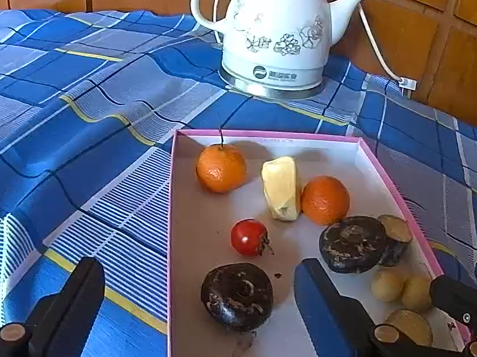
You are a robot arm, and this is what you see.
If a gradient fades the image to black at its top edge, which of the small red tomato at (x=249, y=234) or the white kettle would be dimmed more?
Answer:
The white kettle.
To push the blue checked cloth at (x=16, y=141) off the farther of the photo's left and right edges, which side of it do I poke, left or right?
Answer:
Left.
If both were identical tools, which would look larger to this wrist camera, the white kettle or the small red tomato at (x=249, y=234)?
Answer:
The small red tomato.
